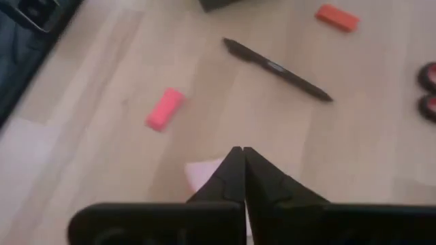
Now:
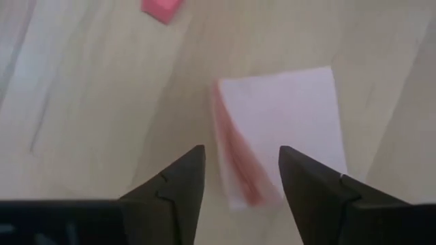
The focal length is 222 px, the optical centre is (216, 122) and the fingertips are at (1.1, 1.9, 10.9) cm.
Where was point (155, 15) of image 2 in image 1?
[154, 128]
